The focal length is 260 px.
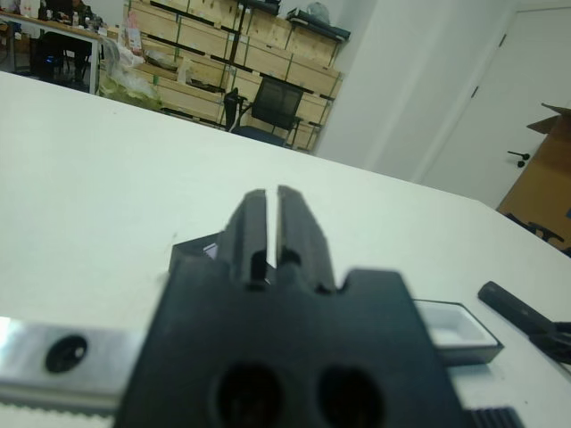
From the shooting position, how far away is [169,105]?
101.22 inches

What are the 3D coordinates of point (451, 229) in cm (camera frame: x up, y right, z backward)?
(-2.8, 36.1, -52.1)

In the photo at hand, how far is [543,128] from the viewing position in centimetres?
186.0

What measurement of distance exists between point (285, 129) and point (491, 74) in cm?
200.5

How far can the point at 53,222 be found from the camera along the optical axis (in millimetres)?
213

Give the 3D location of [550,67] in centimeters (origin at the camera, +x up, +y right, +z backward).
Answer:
(114.7, 217.7, -192.0)

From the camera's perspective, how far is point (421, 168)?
9.661ft

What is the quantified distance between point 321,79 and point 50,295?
3.007m

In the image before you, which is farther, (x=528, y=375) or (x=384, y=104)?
(x=384, y=104)

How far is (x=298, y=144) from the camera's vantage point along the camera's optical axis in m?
3.003

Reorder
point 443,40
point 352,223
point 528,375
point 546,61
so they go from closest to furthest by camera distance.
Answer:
point 528,375 → point 352,223 → point 546,61 → point 443,40

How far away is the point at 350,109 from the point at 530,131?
1.464 meters

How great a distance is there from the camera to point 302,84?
8.917 feet

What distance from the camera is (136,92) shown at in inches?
82.03

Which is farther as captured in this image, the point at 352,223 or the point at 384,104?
the point at 384,104

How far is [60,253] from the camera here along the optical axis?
18.8 cm

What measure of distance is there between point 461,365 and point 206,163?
400 millimetres
